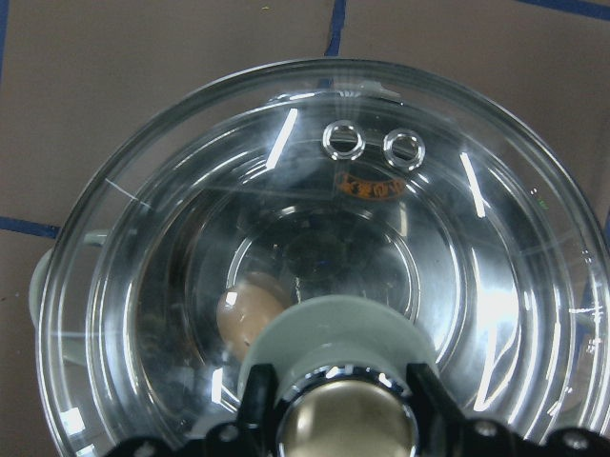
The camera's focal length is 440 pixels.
Pick the farther one: the spot at pixel (381, 332) or the spot at pixel (135, 302).
spot at pixel (135, 302)
How far away from the viewer does the spot at pixel (179, 27) sit in centimetres? Leave out the unit.
32.1
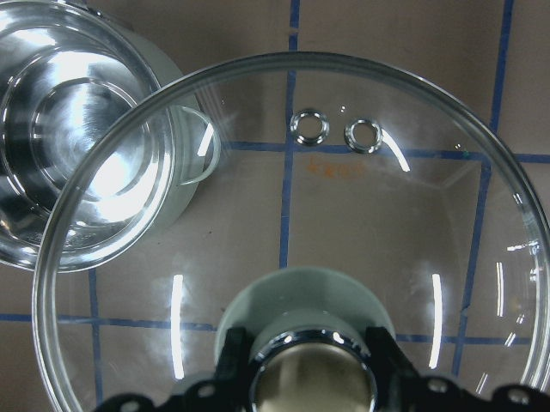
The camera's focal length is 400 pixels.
Pick the farther one: the spot at pixel (316, 275) or the spot at pixel (456, 52).
spot at pixel (456, 52)
How far away from the viewer does the spot at pixel (19, 237) sit in centimetres? Leave out the unit.
38.3
